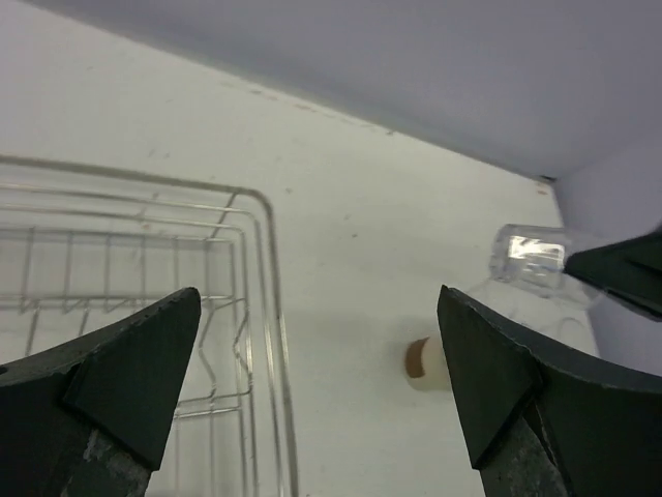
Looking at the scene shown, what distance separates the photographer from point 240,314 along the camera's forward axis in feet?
1.441

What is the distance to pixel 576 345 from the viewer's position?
28.81 inches

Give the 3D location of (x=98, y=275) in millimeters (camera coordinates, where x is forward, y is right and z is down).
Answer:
(382, -228, 23)

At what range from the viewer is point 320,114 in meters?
0.607

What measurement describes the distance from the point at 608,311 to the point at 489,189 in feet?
1.143

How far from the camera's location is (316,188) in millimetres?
553

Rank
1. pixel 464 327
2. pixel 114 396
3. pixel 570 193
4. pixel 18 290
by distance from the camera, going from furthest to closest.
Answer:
pixel 570 193, pixel 18 290, pixel 464 327, pixel 114 396

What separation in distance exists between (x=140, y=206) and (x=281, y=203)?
0.545 ft

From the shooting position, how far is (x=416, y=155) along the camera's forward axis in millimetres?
687

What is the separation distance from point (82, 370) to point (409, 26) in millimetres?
573

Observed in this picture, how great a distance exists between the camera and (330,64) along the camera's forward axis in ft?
1.921

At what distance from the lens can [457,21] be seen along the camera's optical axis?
527 millimetres

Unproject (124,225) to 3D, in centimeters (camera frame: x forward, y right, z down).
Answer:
(41.0, -21.8, -2.7)

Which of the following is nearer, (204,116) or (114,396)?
(114,396)

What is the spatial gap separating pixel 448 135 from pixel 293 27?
36.1 cm

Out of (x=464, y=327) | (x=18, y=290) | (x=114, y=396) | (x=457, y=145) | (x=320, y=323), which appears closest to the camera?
(x=114, y=396)

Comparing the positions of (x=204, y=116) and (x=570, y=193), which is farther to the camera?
(x=570, y=193)

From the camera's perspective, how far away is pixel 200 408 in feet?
1.268

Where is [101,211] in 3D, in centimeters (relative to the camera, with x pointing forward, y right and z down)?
(40.4, -23.8, -4.0)

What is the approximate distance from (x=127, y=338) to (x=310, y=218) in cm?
43.8

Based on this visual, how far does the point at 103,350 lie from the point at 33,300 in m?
0.339

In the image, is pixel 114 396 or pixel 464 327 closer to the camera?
pixel 114 396

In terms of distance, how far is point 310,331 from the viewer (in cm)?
47.4
